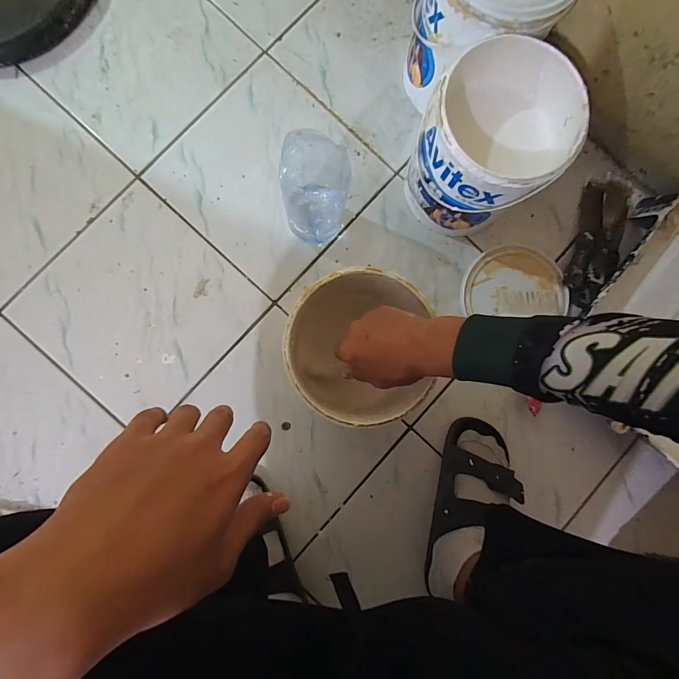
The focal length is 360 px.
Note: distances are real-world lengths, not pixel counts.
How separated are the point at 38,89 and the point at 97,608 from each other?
2.573 feet

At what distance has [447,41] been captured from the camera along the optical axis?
19.18 inches

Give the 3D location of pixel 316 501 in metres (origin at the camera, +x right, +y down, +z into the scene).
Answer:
(-0.037, 0.261, 0.579)

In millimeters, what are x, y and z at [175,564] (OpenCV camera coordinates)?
(-76, 104, 166)

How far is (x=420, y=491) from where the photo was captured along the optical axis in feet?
1.914

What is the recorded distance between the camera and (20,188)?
57.3 centimetres

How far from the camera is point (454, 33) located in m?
0.477

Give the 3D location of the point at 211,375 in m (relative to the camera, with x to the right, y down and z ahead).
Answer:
(-0.204, 0.057, 0.576)

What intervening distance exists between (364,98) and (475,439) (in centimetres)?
59.8

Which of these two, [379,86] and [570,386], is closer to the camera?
[570,386]

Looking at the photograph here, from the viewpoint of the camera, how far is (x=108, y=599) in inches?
5.65

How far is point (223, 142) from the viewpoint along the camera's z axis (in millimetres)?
599

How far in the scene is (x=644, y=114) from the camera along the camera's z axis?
575 mm

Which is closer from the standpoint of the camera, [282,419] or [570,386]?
[570,386]

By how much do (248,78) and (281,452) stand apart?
628 millimetres

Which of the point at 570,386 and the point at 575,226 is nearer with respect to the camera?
the point at 570,386

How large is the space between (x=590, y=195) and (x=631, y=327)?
1.735ft

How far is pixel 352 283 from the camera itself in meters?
0.537

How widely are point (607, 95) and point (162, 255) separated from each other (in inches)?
30.30

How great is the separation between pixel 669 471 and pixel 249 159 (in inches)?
33.30

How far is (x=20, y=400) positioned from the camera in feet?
1.830
